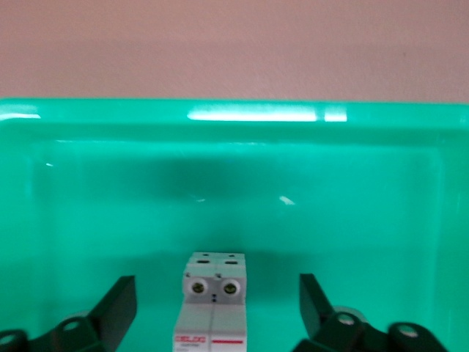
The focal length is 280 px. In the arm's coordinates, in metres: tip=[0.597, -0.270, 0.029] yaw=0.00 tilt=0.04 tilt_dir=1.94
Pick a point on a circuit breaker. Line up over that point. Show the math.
Circuit breaker: pixel (213, 309)
Where the gripper would land: (217, 280)
Gap right in the picture ≈ -0.002 m
Gap up in the picture ≈ -0.011 m
Picture right, in the arm's axes = (cos(yaw), sin(yaw)) = (cos(0.00), sin(0.00)) = (1.000, 0.000)
Picture up, in the arm's axes = (-sin(yaw), cos(yaw)) = (0.000, 1.000)
Move = gap right × picture right + gap up × picture up = -0.002 × (1.000, 0.000) + (-0.011) × (0.000, 1.000) = (-0.002, -0.011) m
New position = tip + move = (0.597, -0.270) + (-0.002, -0.011) = (0.595, -0.281) m
Distance to move = √((-0.002)² + (-0.011)²) = 0.011 m
Lined up to begin with (within 0.02 m)? 0.011 < 0.02, so yes
